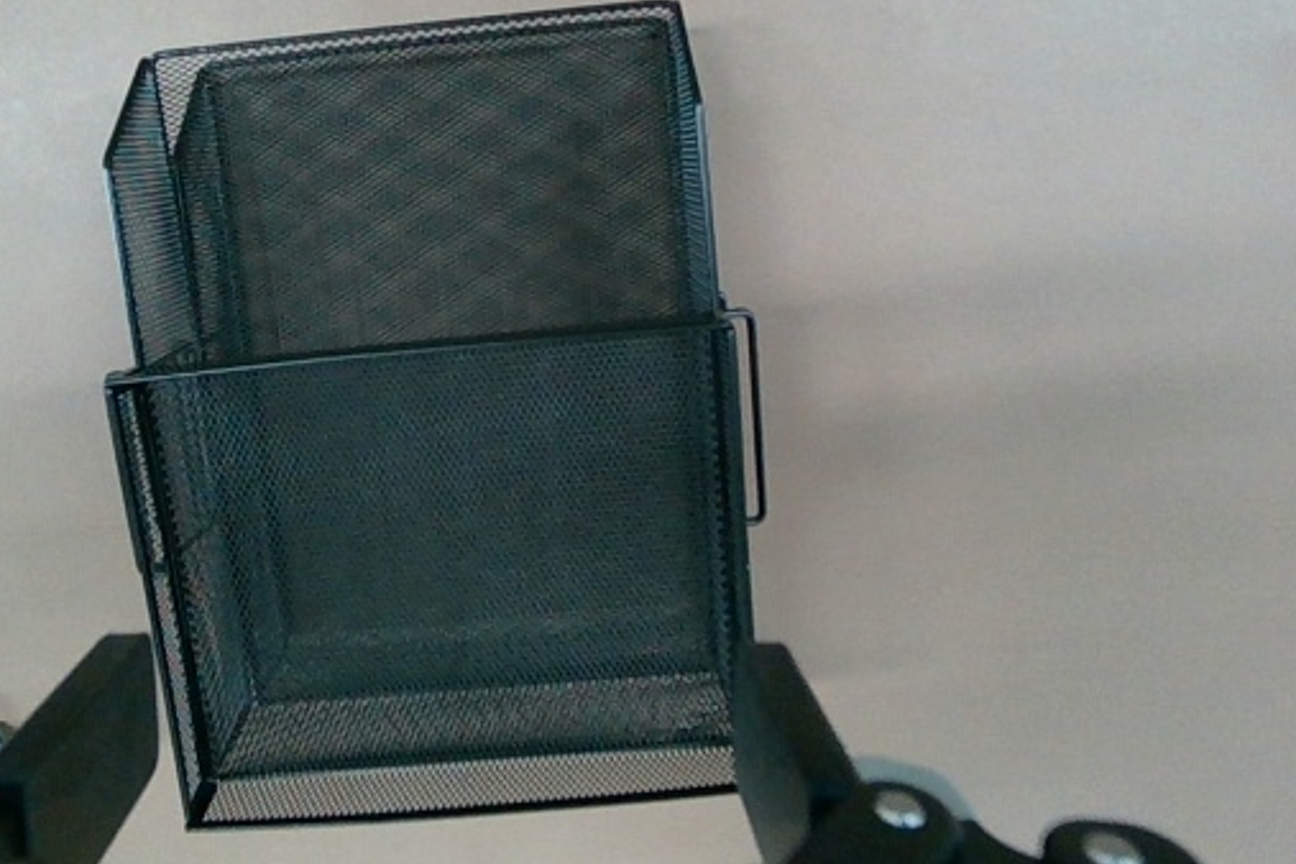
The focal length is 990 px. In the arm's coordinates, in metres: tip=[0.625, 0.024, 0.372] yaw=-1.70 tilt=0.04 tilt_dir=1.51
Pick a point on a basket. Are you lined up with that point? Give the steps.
Basket: pixel (425, 415)
Spot straight below the gripper: (524, 333)
Gap right in the picture ~ -0.055 m
Gap up in the picture ~ -0.044 m
Picture right, in the arm's axes = (cos(yaw), sin(yaw)) = (cos(-1.70), sin(-1.70)) = (-0.129, -0.992)
Picture up, in the arm's axes = (-sin(yaw), cos(yaw)) = (0.992, -0.129)
Move = gap right * picture right + gap up * picture up = -0.055 * (-0.129, -0.992) + (-0.044) * (0.992, -0.129) = (-0.037, 0.060) m
New position = tip + move = (0.625, 0.024) + (-0.037, 0.060) = (0.588, 0.084) m
Distance to move = sqrt((-0.037)**2 + 0.060**2) = 0.070 m
Lined up (within 0.02 m)? 0.070 >= 0.02, so no
